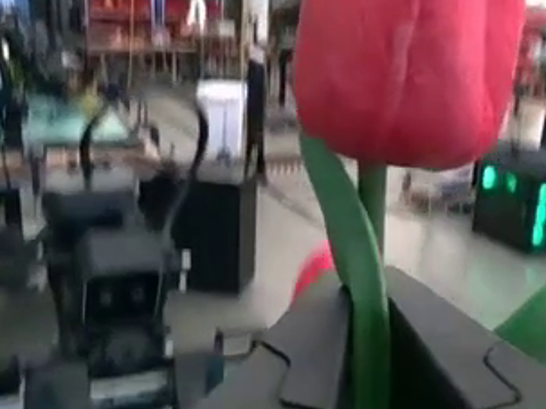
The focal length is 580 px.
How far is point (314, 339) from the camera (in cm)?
7.5
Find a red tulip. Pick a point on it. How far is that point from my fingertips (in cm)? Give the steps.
Where the fingertips would meet: pixel (353, 303), depth ≈ 10.9 cm
Red tulip: pixel (413, 2), depth ≈ 8.2 cm
Forward = object depth - fingertip depth = 8.2 - 10.9 = -2.7 cm
Right of the fingertips ≈ 0.6 cm
Down from the fingertips ≈ -4.7 cm
Total distance = sqrt(forward^2 + right^2 + down^2) = sqrt((-2.7)^2 + 0.6^2 + (-4.7)^2) = 5.5 cm
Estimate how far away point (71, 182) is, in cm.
36.8
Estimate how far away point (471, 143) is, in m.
0.088
